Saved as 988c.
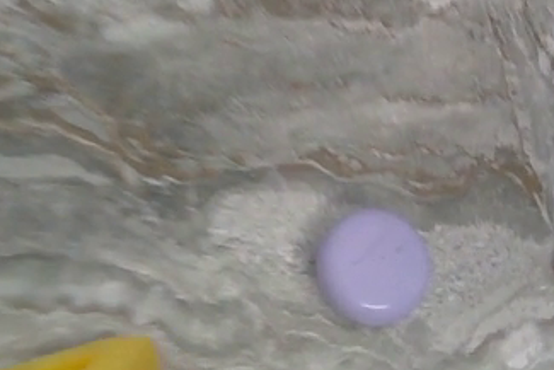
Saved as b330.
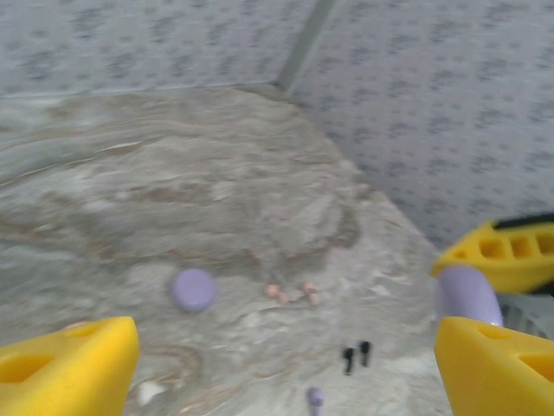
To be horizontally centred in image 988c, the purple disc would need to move left.
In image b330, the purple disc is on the left.
